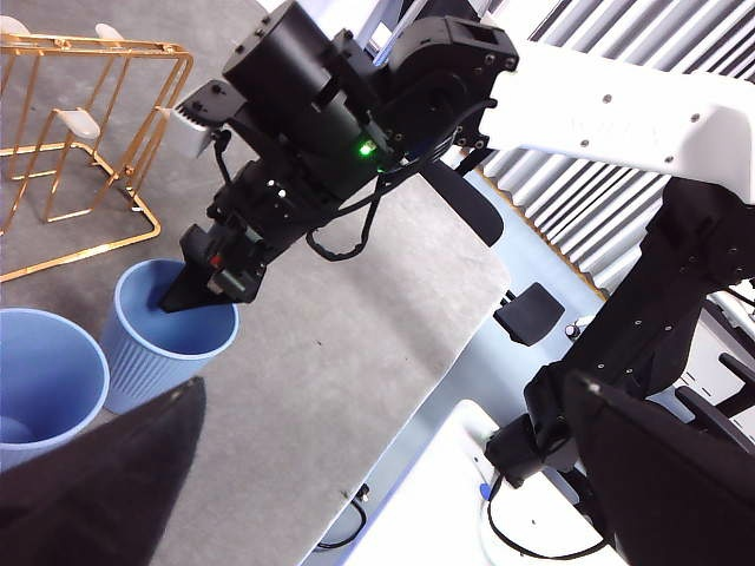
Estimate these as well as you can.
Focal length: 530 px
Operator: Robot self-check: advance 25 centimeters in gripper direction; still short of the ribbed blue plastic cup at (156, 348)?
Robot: No.
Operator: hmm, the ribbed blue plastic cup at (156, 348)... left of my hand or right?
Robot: Left.
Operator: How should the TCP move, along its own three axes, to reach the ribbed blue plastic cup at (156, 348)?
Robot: 14.5 centimeters left, then 8.6 centimeters down, then 18.9 centimeters forward.
